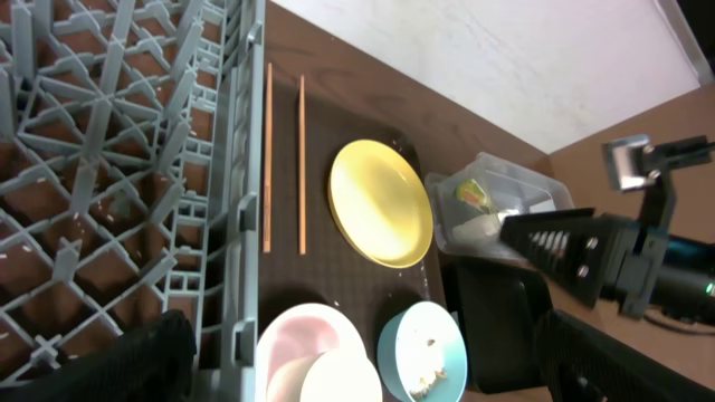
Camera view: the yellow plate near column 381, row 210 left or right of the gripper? From what I can see, right.
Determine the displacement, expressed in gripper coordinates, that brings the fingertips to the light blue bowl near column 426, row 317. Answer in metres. The gripper should go 0.083 m right, 0.260 m down and 0.275 m forward.
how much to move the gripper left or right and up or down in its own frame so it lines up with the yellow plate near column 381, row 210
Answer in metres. To center the yellow plate near column 381, row 210 on the tool axis, the gripper moves 0.029 m right and 0.162 m down.
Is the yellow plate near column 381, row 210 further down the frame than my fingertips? No.
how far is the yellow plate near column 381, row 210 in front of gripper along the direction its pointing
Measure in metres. About 0.379 m.
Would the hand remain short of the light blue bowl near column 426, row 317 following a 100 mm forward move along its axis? yes
